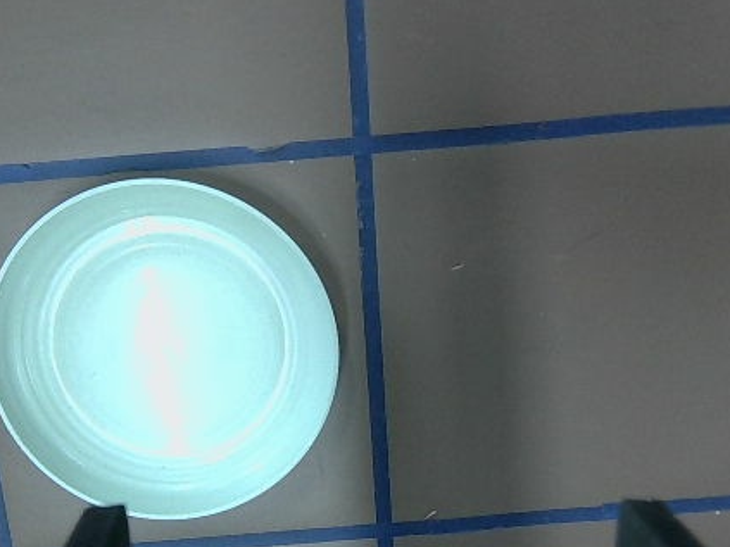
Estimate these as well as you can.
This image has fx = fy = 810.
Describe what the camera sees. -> A round, pale mint-green plate sits on a grey surface marked into a grid with blue lines. The grid space to the right of the plate is empty apart from a few tiny specks. Dark gripper tips show at the bottom edge of the view.
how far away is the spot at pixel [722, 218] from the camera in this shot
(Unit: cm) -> 48
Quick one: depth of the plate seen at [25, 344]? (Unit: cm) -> 45
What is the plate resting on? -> The grey surface with blue lines
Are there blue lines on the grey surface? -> Yes, blue lines run across the grey surface.
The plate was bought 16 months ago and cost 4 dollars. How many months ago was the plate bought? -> The plate was bought 16 months ago.
